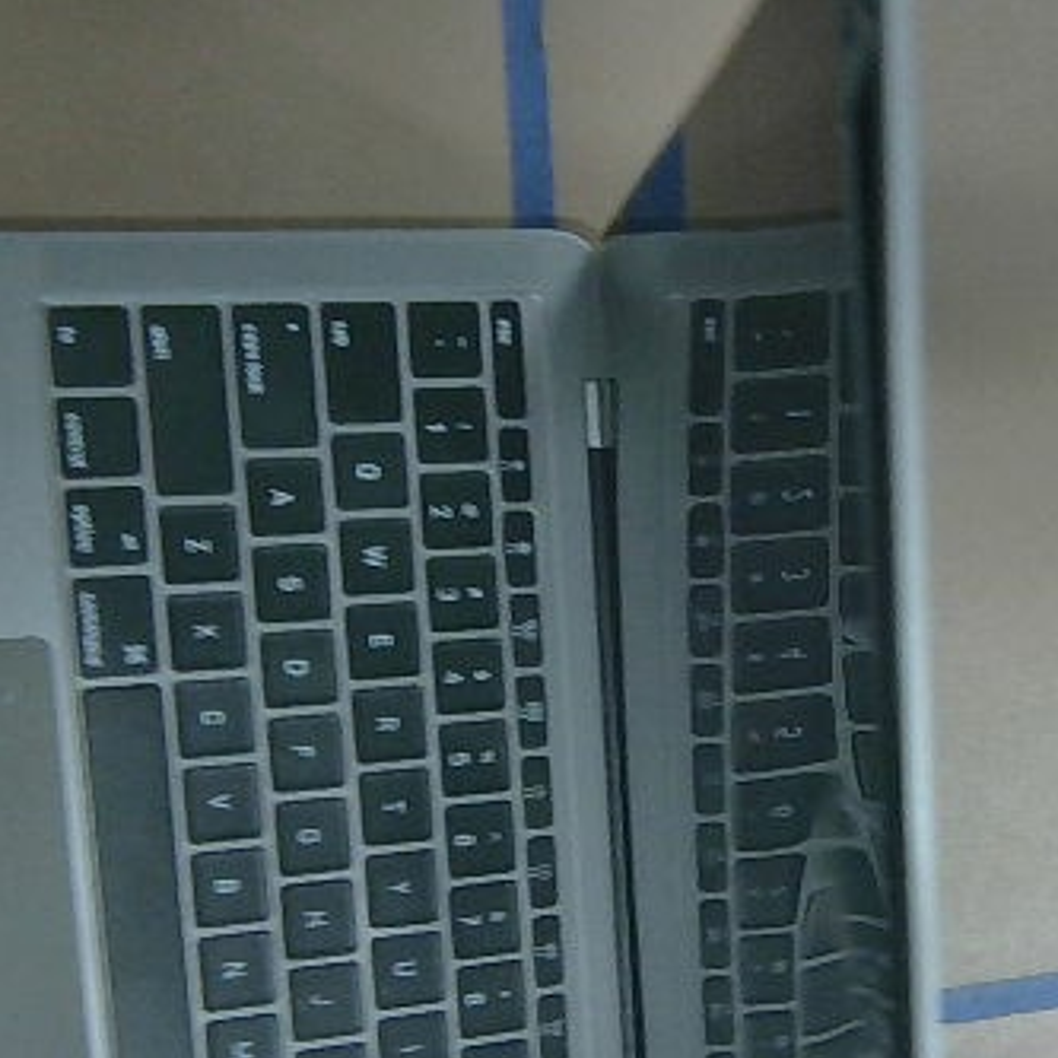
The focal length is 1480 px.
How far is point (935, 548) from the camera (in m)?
0.376
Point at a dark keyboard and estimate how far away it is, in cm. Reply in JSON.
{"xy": [300, 487], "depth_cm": 33.1}
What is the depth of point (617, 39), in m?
0.346
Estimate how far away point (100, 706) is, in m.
0.324
